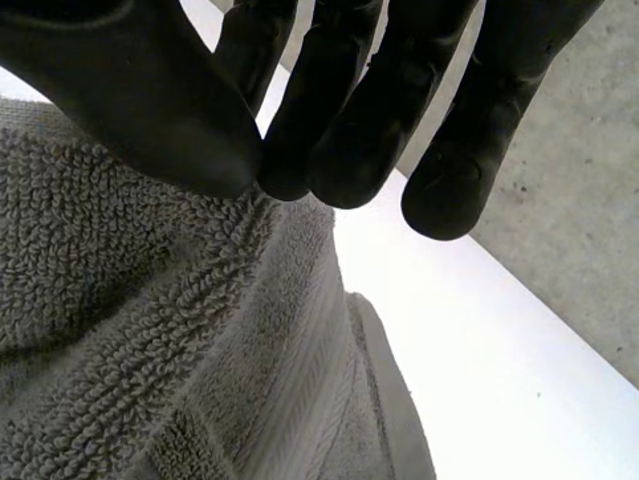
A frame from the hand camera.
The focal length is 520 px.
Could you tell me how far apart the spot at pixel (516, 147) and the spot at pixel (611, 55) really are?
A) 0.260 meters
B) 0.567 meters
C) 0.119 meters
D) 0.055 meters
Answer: C) 0.119 meters
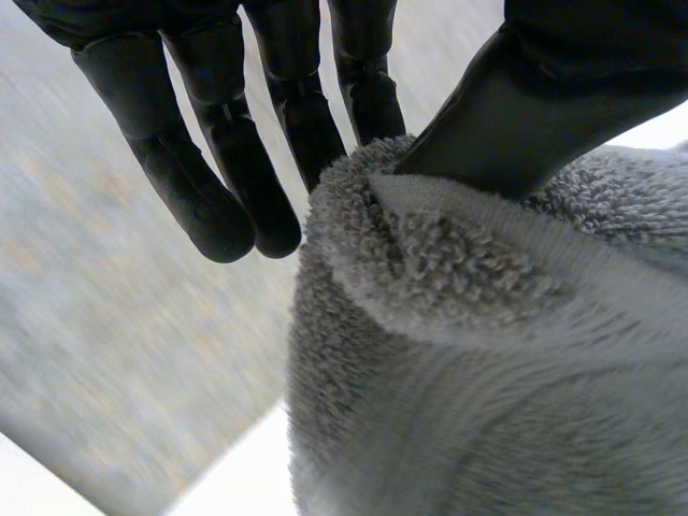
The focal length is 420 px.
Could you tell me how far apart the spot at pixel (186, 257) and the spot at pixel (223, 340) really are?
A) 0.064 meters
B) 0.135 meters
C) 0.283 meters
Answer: B) 0.135 meters
